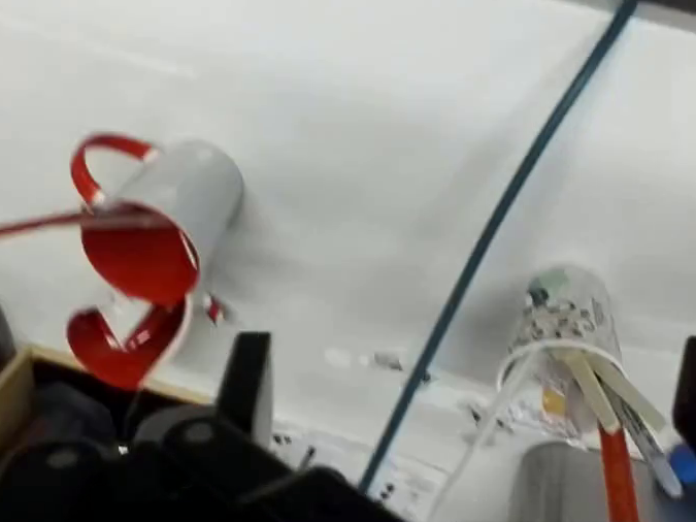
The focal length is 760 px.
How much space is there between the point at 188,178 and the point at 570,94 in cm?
27.0

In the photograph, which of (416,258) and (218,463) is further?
(416,258)

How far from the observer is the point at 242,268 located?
665 mm

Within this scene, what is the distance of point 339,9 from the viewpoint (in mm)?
511

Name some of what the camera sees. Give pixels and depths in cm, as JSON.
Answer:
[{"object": "cup", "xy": [565, 310], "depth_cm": 52.4}]

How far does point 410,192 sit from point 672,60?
0.646 feet

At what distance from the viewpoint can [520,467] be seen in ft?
2.348

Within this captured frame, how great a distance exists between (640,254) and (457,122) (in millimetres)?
169

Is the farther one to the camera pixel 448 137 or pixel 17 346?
pixel 17 346

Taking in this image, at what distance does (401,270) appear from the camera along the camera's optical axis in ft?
2.043

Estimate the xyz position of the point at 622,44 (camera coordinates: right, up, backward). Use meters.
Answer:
(0.171, 0.135, -0.480)

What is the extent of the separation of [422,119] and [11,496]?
0.473 m

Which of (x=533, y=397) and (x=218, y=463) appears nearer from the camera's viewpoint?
(x=218, y=463)

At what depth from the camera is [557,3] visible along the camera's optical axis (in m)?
0.477

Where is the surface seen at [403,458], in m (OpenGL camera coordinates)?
(0.056, -0.199, -0.757)

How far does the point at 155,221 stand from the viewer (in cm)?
57.1

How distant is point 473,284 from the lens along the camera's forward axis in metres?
0.614

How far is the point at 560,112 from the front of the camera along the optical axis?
18.54 inches
